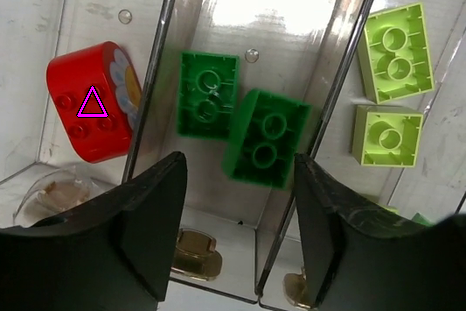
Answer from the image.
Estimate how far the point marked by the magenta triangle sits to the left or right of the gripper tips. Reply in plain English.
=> Close to 7.5 cm to the left.
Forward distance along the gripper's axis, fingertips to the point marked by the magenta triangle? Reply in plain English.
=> Still 3.5 cm.
